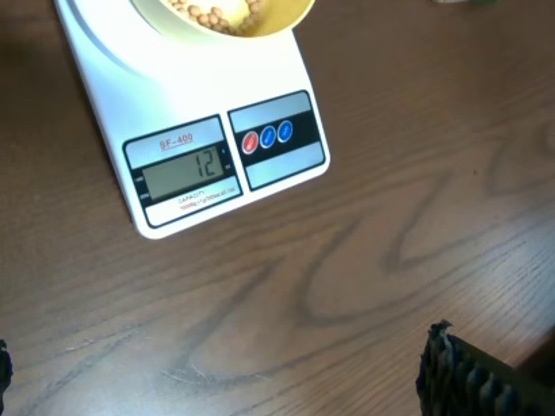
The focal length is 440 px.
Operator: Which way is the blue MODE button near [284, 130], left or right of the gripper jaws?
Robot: Right.
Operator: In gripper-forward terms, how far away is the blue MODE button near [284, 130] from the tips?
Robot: 0.227m.
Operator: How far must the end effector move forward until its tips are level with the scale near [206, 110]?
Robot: 0.209m.
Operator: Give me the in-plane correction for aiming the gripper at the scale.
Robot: 0.007m left, 0.001m up.
